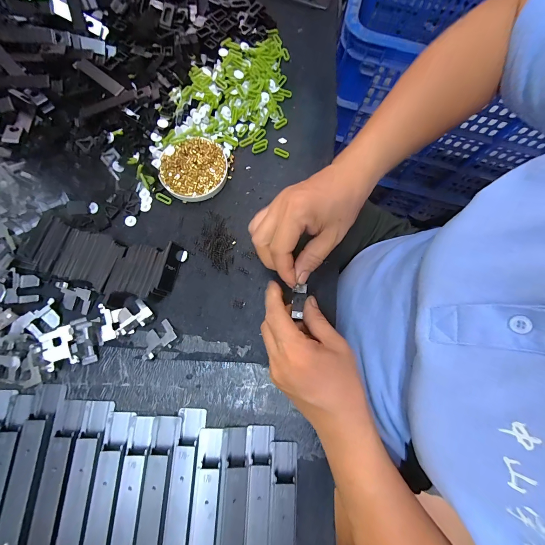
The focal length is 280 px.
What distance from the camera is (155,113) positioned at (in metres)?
0.32

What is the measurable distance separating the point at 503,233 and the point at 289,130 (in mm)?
253

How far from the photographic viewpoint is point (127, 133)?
0.31 m

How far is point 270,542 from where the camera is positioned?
226mm

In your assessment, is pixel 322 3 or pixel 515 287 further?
pixel 322 3

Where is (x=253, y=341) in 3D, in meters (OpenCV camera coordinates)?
(-0.019, 0.069, 0.278)

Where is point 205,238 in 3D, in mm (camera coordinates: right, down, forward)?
(-72, -37, 302)

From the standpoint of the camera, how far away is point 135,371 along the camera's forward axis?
10.66 inches

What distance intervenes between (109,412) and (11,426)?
0.262ft

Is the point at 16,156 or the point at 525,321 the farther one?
the point at 16,156

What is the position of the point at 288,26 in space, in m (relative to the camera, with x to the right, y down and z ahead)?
(0.022, -0.333, 0.378)

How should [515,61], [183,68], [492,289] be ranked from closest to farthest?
[492,289]
[515,61]
[183,68]

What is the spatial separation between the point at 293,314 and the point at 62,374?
229mm

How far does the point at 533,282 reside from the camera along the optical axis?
166 mm

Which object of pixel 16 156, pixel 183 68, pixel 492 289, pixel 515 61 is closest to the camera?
pixel 492 289

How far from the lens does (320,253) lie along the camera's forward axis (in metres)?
0.24

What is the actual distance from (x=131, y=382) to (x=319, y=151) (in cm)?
32.1

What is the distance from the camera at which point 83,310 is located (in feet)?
0.90

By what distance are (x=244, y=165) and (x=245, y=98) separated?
0.275ft

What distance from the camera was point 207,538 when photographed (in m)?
0.22

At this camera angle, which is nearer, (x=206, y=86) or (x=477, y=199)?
(x=477, y=199)

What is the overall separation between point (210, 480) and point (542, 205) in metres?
0.32

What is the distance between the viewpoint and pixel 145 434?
0.825ft
